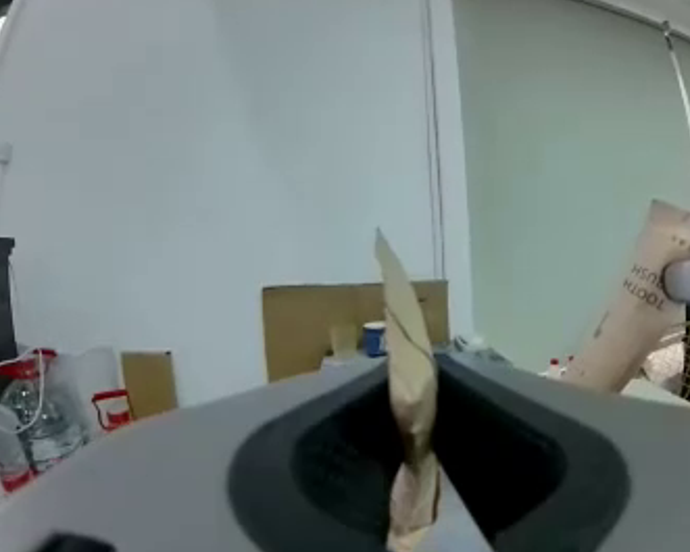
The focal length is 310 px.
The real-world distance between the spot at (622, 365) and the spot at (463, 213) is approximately 90.7 cm.
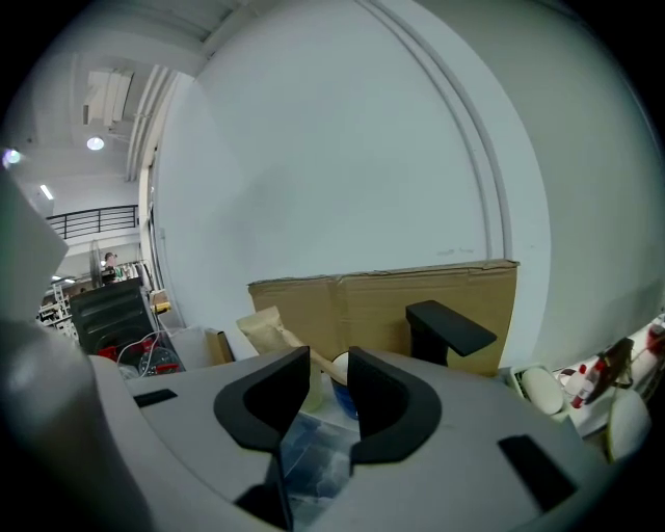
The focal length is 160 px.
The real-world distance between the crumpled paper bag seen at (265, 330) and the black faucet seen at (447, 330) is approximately 18.8 cm.
